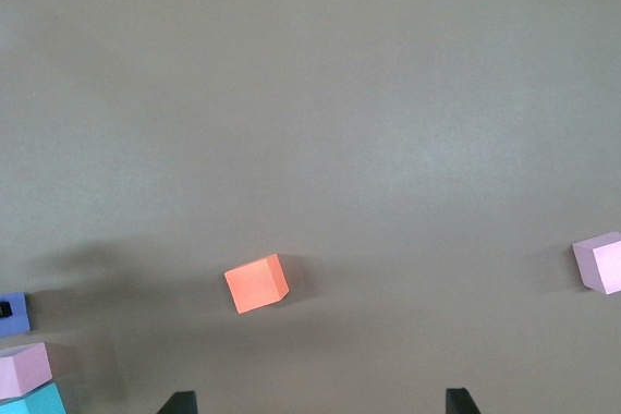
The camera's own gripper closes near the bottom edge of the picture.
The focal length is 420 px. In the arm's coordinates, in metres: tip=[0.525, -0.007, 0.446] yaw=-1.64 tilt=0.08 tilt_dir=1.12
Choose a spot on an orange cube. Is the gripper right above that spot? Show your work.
Orange cube: at (257, 283)
Spot straight below the gripper: (365, 256)
Offset right in the image ≈ -0.141 m
Offset up in the image ≈ -0.029 m
Image right, in the arm's axes = (cos(yaw), sin(yaw)) = (cos(-1.64), sin(-1.64)) = (-0.069, -0.998)
Image up, in the arm's axes = (-sin(yaw), cos(yaw)) = (0.998, -0.069)
Move = offset right * image right + offset up * image up = -0.141 * (-0.069, -0.998) + (-0.029) * (0.998, -0.069) = (-0.019, 0.143) m
Goal = tip + move = (0.525, -0.007) + (-0.019, 0.143) = (0.506, 0.136) m
Distance to move = sqrt((-0.019)^2 + 0.143^2) = 0.144 m
Lined up (within 0.02 m)? 0.144 >= 0.02, so no
